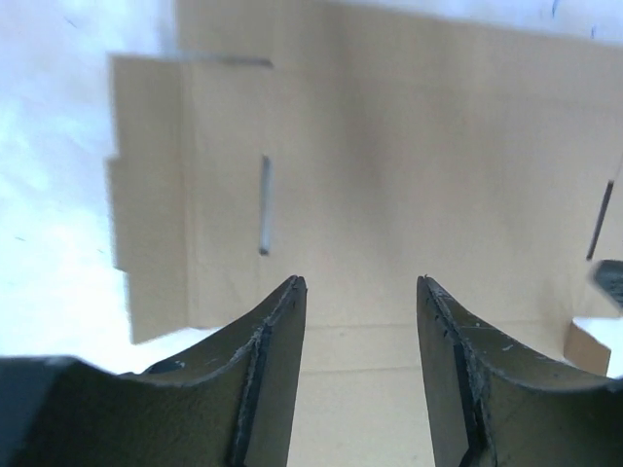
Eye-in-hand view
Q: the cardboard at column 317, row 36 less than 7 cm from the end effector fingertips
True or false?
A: false
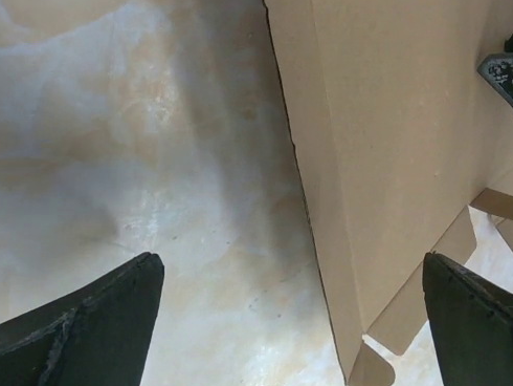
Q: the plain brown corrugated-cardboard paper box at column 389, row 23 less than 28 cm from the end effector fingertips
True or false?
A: true
